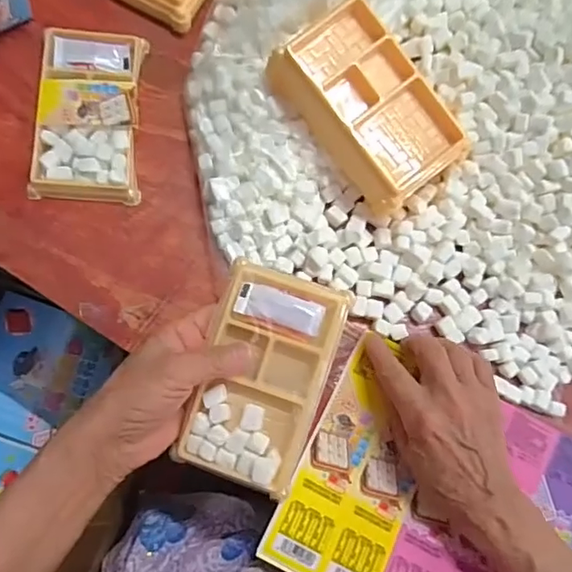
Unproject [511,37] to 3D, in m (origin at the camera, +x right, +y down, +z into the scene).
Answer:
(0.178, -0.196, 0.431)

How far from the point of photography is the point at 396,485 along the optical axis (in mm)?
375

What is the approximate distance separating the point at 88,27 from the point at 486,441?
1.420 ft

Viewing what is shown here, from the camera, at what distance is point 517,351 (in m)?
0.406

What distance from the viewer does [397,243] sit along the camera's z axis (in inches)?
15.91

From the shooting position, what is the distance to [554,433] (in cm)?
39.5

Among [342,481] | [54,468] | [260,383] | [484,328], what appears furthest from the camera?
[484,328]

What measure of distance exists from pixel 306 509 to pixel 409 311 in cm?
16.3

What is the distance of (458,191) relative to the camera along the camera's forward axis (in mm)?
416

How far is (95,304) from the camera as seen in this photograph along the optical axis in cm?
37.5

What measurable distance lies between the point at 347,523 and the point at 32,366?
0.380 meters

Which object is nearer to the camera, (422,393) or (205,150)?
(422,393)

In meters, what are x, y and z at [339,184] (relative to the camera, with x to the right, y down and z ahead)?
(0.041, -0.078, 0.414)

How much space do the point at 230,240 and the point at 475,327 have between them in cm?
19.9

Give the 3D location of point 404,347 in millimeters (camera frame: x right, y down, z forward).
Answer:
(87, 46, 388)

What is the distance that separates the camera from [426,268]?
403mm

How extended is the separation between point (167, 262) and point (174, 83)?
14.9 centimetres

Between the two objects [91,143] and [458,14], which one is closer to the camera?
[91,143]

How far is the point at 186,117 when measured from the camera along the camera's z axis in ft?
1.369

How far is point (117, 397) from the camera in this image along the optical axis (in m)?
0.286

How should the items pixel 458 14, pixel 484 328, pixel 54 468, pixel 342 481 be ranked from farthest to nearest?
pixel 458 14 > pixel 484 328 > pixel 342 481 > pixel 54 468

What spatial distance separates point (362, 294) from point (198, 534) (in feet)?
0.767
